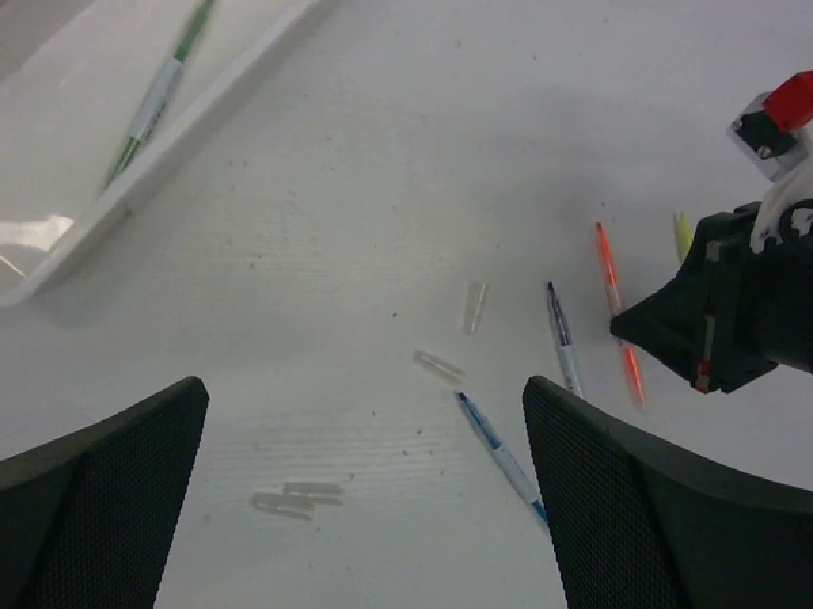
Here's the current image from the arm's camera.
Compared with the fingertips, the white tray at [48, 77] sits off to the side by 16.2 centimetres left.
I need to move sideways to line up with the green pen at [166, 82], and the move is 11.0 centimetres left.
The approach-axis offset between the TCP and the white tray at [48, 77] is 19.1 centimetres.
